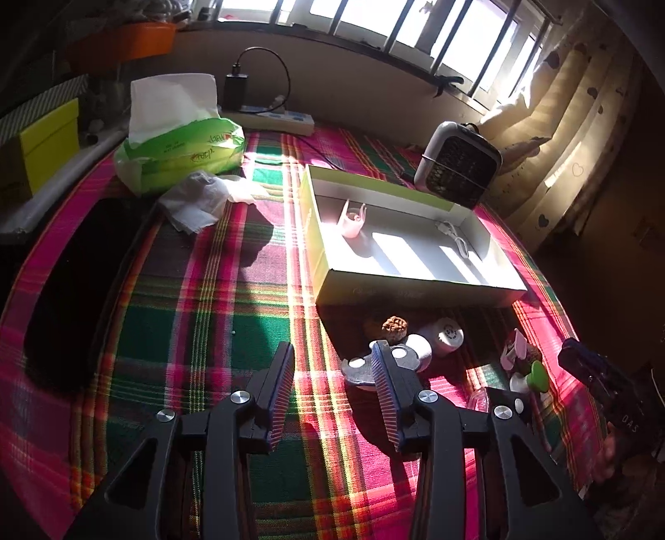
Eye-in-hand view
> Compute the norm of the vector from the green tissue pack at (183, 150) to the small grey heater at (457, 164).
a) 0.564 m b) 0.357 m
b
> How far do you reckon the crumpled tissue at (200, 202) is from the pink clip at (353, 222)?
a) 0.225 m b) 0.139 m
b
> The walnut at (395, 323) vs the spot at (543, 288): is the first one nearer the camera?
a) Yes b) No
a
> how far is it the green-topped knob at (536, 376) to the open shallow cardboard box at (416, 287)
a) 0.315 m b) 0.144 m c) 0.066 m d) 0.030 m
b
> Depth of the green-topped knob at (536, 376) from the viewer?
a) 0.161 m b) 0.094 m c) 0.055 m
a
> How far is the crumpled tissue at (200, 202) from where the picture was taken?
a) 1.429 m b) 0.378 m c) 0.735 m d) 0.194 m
d
